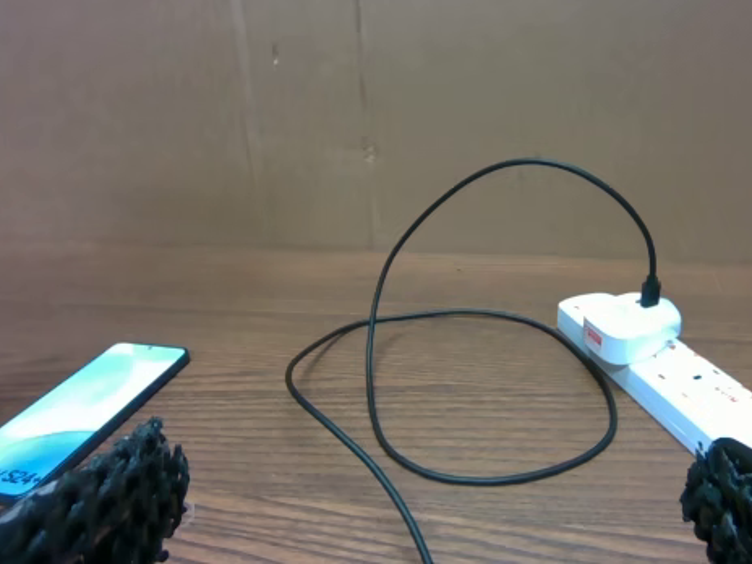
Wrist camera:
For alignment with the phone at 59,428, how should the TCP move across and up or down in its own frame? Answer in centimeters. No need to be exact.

Move 27 cm left and 18 cm down.

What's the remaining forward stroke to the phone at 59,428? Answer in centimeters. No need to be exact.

Still 21 cm.

